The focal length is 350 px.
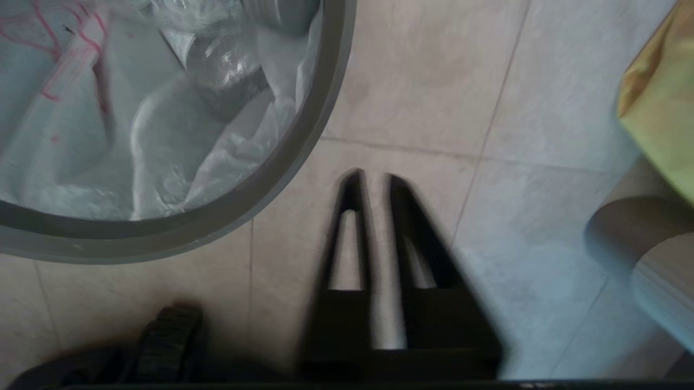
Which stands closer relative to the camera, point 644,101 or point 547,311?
point 644,101

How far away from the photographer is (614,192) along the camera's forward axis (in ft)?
1.74

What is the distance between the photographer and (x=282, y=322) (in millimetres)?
598

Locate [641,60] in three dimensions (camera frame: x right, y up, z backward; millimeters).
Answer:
(371, 172, -434)

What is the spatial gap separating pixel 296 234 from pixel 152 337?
0.24 m

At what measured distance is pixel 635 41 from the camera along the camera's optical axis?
0.43m

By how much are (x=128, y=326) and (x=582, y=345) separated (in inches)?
33.17

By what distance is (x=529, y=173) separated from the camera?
0.51m

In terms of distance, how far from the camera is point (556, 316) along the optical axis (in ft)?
2.12

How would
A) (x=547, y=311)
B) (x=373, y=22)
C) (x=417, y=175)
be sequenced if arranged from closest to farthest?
(x=373, y=22), (x=417, y=175), (x=547, y=311)

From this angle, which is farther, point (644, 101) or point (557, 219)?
point (557, 219)

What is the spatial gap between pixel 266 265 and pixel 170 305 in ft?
0.58

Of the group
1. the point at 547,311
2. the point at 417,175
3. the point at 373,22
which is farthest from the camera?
the point at 547,311

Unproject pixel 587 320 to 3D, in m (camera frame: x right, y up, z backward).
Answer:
(0.456, -0.233, -0.655)

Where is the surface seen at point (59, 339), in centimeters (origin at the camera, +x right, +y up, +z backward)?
(-48.1, -23.9, -58.2)

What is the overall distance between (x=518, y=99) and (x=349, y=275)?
35.5 centimetres

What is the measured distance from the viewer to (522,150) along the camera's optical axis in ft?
1.61

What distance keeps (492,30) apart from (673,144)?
0.26m

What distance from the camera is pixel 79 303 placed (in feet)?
1.81

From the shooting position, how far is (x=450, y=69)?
432 millimetres

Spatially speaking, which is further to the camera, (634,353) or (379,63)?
(634,353)

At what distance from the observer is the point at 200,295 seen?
21.99 inches

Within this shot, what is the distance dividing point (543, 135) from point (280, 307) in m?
0.48
